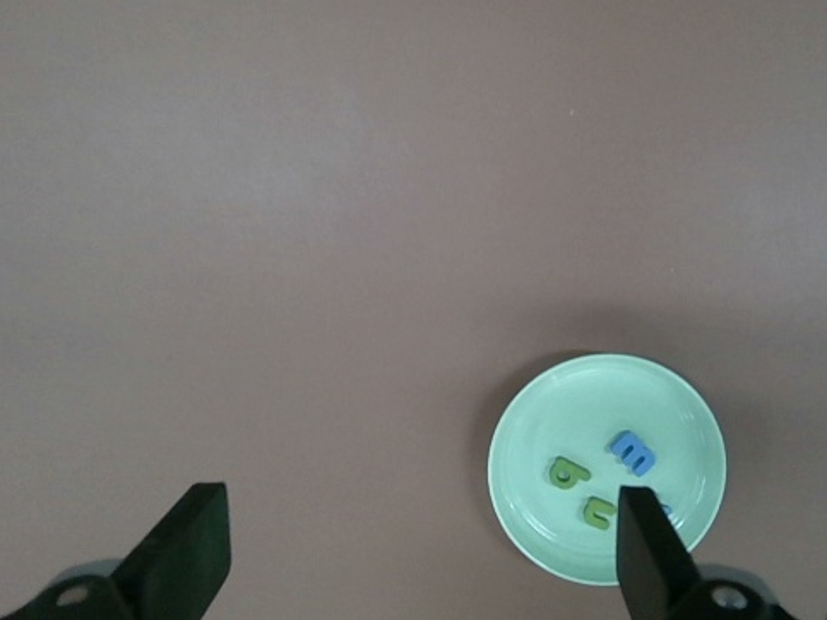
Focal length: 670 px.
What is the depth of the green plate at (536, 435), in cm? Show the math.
Real size ≈ 20.2 cm
Opposite edges: (496, 516), (713, 415)
Size in pixels = √((713 - 496)² + (516 - 415)²) = 239 px
Distance from the camera = focal length × real size / size in pixels = 670 × 20.2 / 239 = 56.6 cm
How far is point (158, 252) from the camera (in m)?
0.574
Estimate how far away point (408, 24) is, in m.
0.562
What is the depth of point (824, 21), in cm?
56.2
